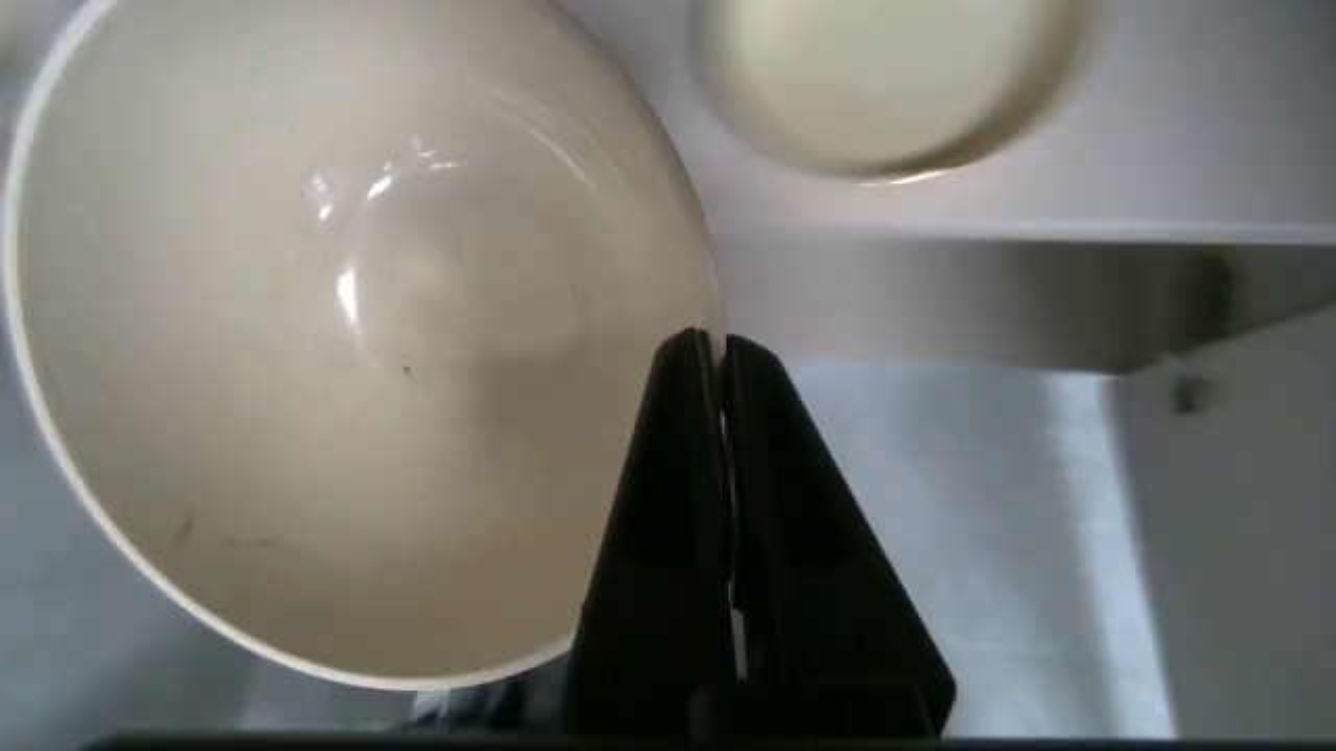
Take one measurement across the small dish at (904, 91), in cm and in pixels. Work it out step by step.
Actual span ≈ 12.7 cm
Edges: (708, 91), (1055, 91)
Span in pixels = 1055 − 708 = 347 px
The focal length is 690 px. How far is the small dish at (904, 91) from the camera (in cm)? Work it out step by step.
Depth = focal length × actual span ÷ span in pixels = 690 × 12.7 ÷ 347 = 25.3 cm
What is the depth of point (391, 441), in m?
0.187
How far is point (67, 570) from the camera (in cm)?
54.0
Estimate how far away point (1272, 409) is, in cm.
28.2
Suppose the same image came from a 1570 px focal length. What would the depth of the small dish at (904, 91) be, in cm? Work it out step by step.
Depth = focal length × actual span ÷ span in pixels = 1570 × 12.7 ÷ 347 = 57.5 cm
